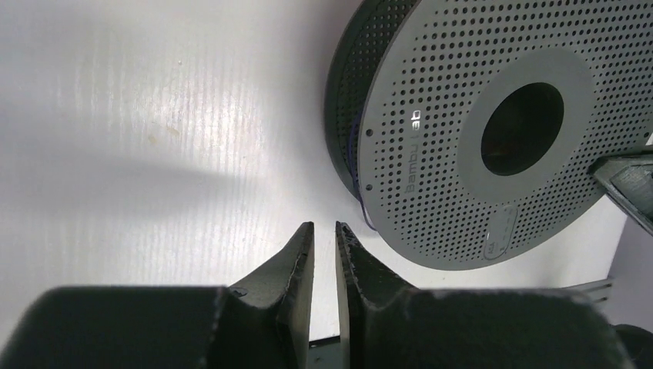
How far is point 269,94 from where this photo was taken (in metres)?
0.20

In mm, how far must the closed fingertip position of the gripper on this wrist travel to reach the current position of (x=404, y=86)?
79

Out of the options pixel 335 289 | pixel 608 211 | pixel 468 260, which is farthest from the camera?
pixel 608 211

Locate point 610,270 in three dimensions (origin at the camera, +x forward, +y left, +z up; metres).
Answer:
(0.656, -0.567, -0.154)

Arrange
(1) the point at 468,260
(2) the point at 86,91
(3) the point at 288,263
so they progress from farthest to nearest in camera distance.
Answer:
(1) the point at 468,260 > (2) the point at 86,91 > (3) the point at 288,263

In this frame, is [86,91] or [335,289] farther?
[335,289]

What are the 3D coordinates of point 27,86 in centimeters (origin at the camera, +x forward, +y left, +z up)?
(14.8, 13.5, 4.8)

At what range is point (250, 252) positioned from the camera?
22.4 centimetres

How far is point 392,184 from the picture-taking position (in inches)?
7.13

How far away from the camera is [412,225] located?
20.0 cm

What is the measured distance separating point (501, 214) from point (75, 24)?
256 millimetres

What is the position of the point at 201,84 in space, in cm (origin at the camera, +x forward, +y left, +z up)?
(18.4, 7.1, 6.0)

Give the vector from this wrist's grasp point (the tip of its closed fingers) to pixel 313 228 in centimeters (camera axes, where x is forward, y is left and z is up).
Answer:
(-1.7, 0.5, 0.4)

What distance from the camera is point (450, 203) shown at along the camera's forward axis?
19.8 cm

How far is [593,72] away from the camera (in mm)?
184

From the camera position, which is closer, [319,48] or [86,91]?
[86,91]

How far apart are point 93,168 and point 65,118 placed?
2.7 cm

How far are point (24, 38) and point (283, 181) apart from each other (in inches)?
5.66

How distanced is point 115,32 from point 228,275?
0.495 ft

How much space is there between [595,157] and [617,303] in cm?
64.5

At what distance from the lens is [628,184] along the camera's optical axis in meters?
0.22

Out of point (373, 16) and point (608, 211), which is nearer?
point (373, 16)

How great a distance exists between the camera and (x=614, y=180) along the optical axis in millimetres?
219

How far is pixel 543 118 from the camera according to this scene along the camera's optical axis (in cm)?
20.1

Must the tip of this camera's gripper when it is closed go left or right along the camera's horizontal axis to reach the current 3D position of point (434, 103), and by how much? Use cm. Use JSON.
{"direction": "right", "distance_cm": 5.4}

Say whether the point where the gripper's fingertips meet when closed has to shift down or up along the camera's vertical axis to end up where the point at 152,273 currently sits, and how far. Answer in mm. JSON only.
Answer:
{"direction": "down", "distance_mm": 29}

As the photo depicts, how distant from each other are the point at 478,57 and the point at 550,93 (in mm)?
64
